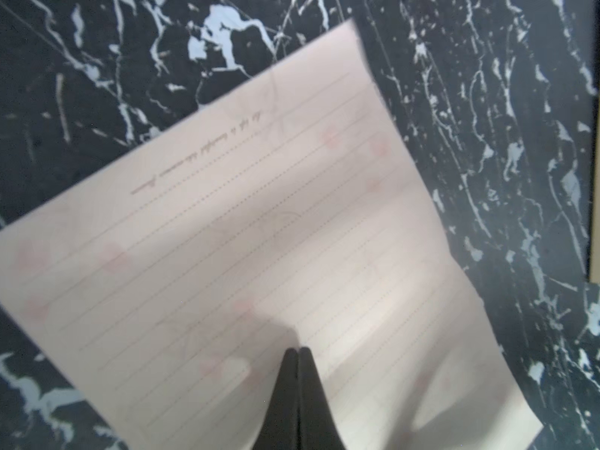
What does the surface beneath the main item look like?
It is a dark surface with white, marble-like veins.
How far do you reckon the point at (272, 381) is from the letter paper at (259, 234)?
2.1in
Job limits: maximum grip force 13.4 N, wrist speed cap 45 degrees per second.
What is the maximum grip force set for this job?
The maximum grip force is 13.4 N.
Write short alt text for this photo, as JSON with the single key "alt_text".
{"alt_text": "A pale lined sheet of paper on a dark marbled surface, with a dark pointed gripper part at the bottom"}
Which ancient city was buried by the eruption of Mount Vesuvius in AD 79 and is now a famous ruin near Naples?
Pompeii
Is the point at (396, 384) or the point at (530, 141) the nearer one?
the point at (396, 384)
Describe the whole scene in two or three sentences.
A pale pinkish sheet of lined paper with faint pink blotches and a line of small writing lies at an angle on a dark, white-veined surface. A dark, pointed gripper part reaches in from the bottom edge and shadows fall across the lower part of the sheet. The edge of a tan object shows at the right.
